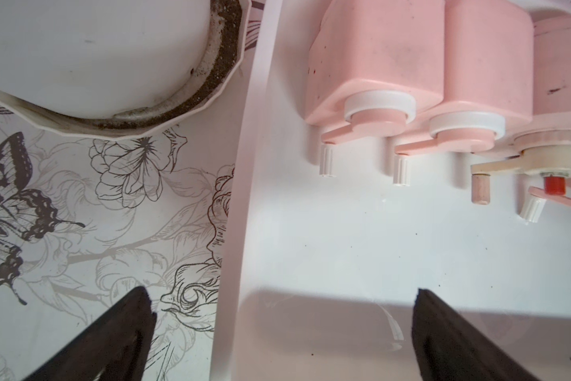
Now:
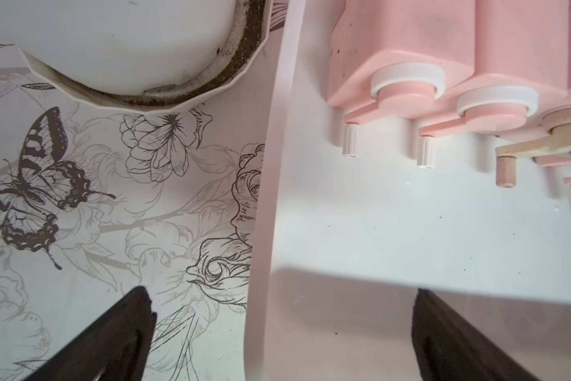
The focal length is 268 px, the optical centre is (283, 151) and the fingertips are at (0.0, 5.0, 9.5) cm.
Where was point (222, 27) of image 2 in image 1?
[194, 50]
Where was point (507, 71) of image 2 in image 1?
[474, 98]
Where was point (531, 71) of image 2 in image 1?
[498, 98]
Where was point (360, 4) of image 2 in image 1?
[333, 28]
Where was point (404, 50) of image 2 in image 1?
[374, 79]
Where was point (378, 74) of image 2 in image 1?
[350, 99]
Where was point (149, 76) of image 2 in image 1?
[118, 101]
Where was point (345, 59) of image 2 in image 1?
[320, 81]
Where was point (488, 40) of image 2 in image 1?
[456, 68]
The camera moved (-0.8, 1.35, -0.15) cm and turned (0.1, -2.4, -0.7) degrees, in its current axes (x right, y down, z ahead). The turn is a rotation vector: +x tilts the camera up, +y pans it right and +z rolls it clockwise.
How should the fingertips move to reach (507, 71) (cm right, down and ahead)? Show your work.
Same point in image 1: (474, 98)
Lens distortion: small
Corrected for the turn = (474, 98) rotated by (-0.1, 2.4, 0.7) degrees = (492, 99)
Parallax in y = 99 - 71 = 28 px
Pixels from centre = 99 - 151 = -52 px
Depth = (focal length · move down - pixels from centre · move ahead) / parallax = (268 · 1.35 - (-52) · (-0.15)) / 28 = (361.8 - 7.8) / 28 = 354 / 28 = 12.6 cm
Right of the camera ≈ 10.6 cm
Down from the camera ≈ -3.5 cm
From the fingertips = (right, down, depth) - fingertips = (10.6, -3.5, 12.6) - (0.0, 5.0, 9.5) = (10.6, -8.5, 3.1) cm
Between the fingers? no
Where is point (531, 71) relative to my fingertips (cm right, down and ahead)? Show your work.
Same point in image 1: (498, 98)
Lens distortion: small
Corrected for the turn = (498, 98) rotated by (-0.1, 2.4, 0.7) degrees = (518, 99)
Parallax in y = 99 - 71 = 28 px
Pixels from centre = 99 - 151 = -52 px
Depth = (focal length · move down - pixels from centre · move ahead) / parallax = (268 · 1.35 - (-52) · (-0.15)) / 28 = (361.8 - 7.8) / 28 = 354 / 28 = 12.6 cm
Right of the camera ≈ 11.7 cm
Down from the camera ≈ -3.5 cm
From the fingertips = (right, down, depth) - fingertips = (11.7, -3.5, 12.6) - (0.0, 5.0, 9.5) = (11.7, -8.5, 3.1) cm
Between the fingers? no
